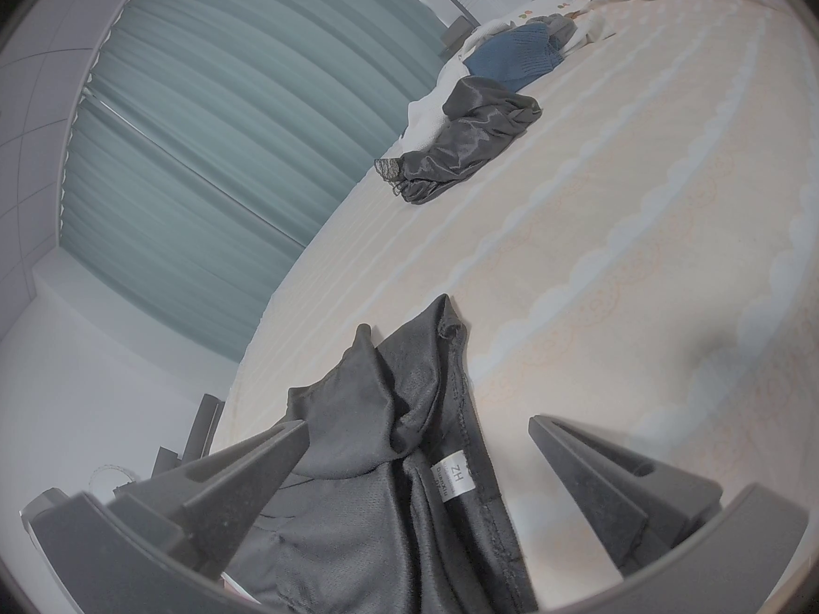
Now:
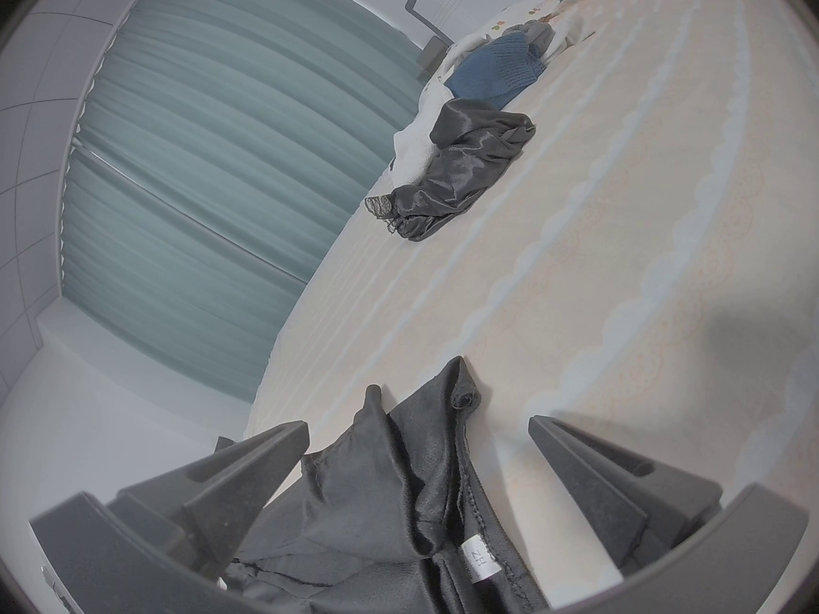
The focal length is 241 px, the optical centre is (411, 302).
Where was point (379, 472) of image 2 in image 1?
[361, 398]
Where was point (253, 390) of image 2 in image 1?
[242, 350]
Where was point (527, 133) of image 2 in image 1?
[532, 115]
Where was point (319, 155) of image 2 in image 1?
[331, 120]
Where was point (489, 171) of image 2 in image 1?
[493, 145]
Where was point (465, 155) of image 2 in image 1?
[473, 127]
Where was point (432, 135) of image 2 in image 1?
[445, 107]
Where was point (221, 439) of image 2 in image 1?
[207, 396]
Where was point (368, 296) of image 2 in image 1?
[368, 253]
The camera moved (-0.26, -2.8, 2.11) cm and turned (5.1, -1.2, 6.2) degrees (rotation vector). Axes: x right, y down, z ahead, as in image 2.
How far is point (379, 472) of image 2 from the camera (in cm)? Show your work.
Match in image 1: (361, 398)
Lens distortion: too large to triangulate
Estimated depth ~ 15.0 cm
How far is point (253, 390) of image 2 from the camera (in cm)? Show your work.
Match in image 1: (242, 350)
Lens distortion: too large to triangulate
Estimated depth ~ 212.2 cm
